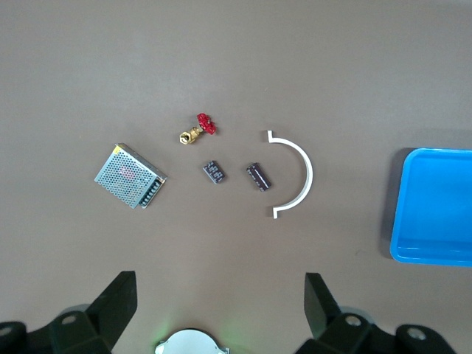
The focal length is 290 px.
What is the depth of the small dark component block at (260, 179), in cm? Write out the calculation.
Physical span ≈ 6.5 cm
Opposite edges: (251, 164), (267, 189)
Apparent span = √((267 − 251)² + (189 − 164)²) = 30 px
Depth = focal length × physical span ÷ apparent span = 290 × 6.5 ÷ 30 = 62.8 cm
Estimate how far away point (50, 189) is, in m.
0.68
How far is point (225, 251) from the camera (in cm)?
69.6
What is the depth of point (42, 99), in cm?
64.1
